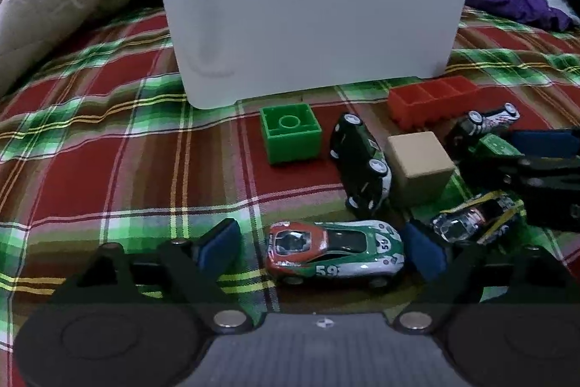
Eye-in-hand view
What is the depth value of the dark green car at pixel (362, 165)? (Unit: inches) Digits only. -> 6.0
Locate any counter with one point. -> Can't see any counter.
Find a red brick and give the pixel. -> (432, 100)
